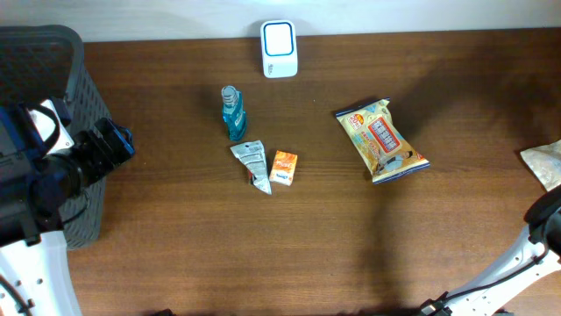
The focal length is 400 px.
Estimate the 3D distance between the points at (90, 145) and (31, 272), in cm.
21.2
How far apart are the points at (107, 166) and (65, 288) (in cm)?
19.4
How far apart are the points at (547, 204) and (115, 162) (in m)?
0.615
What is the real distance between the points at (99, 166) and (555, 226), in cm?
64.3
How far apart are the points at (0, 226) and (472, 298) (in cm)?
65.9
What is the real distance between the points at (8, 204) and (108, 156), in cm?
17.6
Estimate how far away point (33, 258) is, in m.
0.376
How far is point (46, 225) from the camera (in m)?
0.396
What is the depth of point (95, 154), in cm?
54.8
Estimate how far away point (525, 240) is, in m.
0.593
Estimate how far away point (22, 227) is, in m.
0.378
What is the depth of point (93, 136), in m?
0.542
